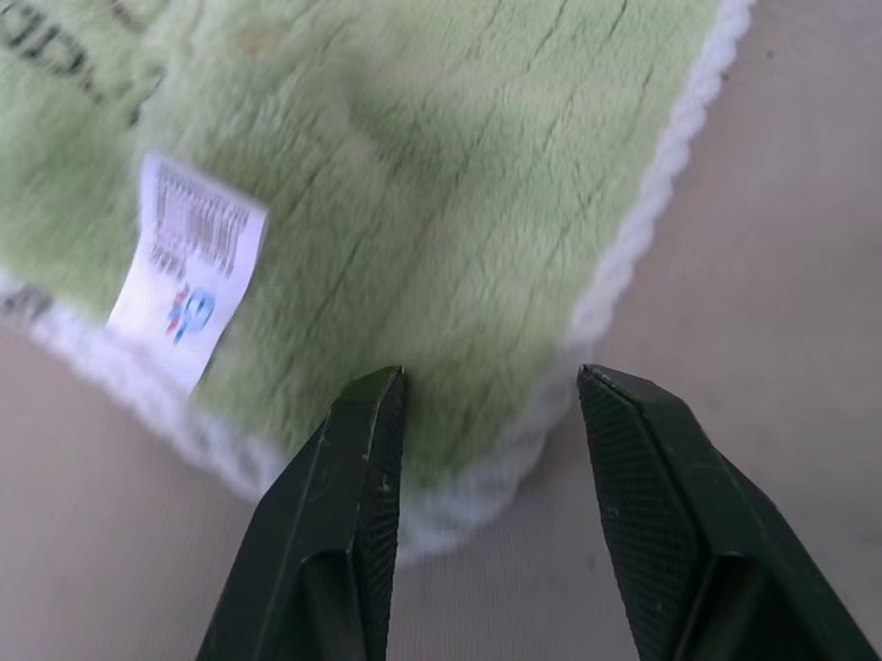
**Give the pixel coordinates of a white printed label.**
<186, 269>

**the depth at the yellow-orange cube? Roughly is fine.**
Not in view

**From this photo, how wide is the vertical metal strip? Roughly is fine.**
Not in this picture

